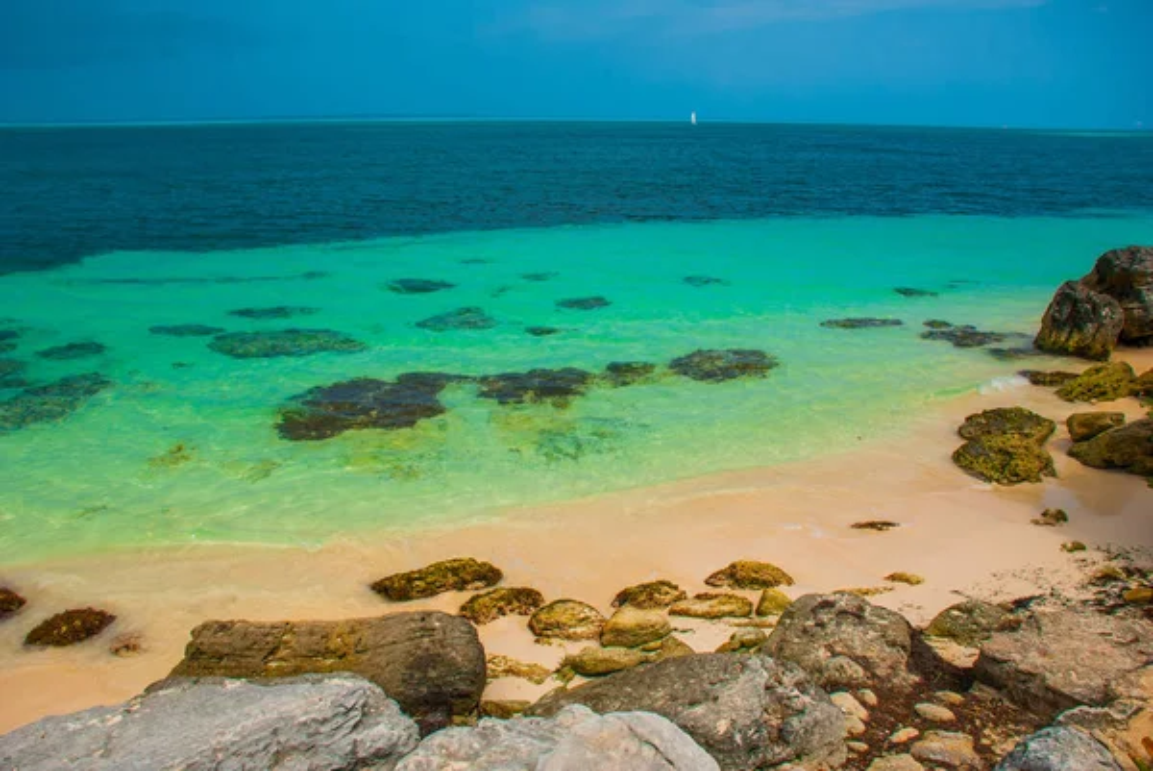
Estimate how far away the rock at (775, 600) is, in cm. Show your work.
Opposite edges: (757, 601), (792, 601)
True span ~ 33.0 cm
Span in pixels = 792 - 757 = 35 px
Focal length ~ 810 px
Depth = focal length * true span / span in pixels = 810 * 33.0 / 35 = 763.7 cm
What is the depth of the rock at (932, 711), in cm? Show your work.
Opposite edges: (914, 708), (956, 718)
True span ~ 31.0 cm
Span in pixels = sqrt((956 - 914)**2 + (718 - 708)**2) = 43 px
Depth = focal length * true span / span in pixels = 810 * 31.0 / 43 = 584.0 cm
